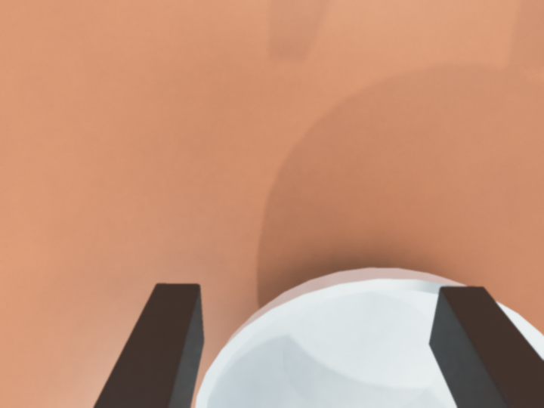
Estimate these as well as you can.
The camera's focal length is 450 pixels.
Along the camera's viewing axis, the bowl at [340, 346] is 14.8 centimetres out.
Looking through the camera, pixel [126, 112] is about 12.4 centimetres away.
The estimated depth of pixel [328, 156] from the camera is 12.7 centimetres.
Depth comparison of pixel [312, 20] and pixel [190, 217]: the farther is pixel [190, 217].
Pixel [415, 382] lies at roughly 15.3 centimetres from the camera.
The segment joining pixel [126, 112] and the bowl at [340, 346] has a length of 9.9 centimetres.
